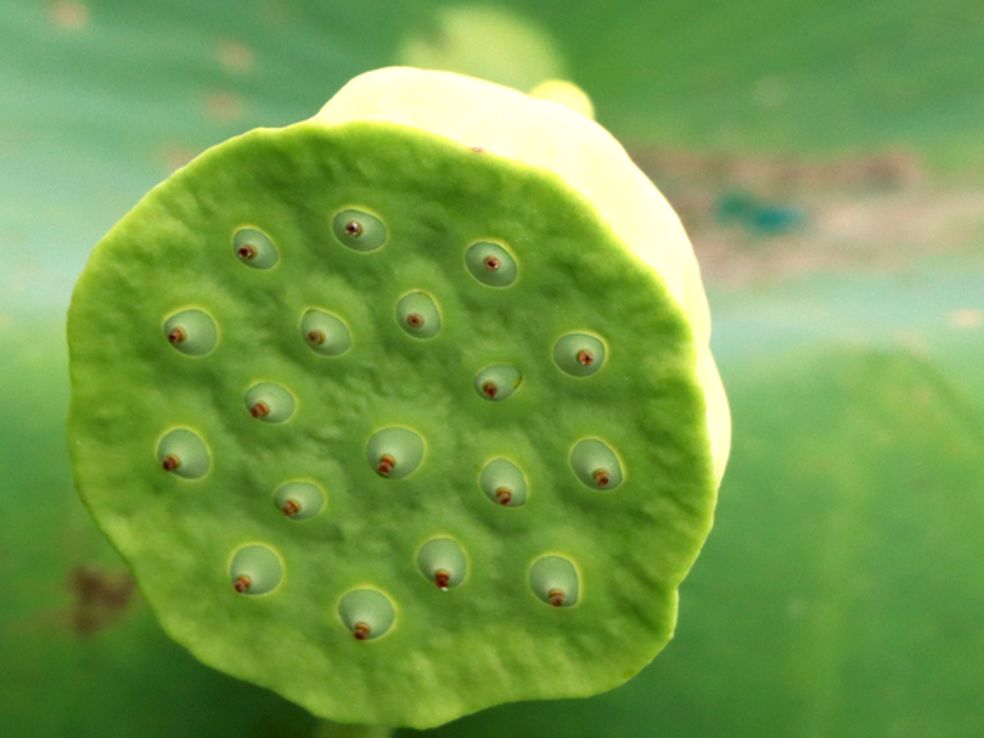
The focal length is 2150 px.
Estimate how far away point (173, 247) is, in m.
0.280
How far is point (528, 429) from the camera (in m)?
0.287
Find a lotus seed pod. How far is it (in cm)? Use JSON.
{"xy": [408, 406], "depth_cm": 29.0}
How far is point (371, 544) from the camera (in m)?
0.295
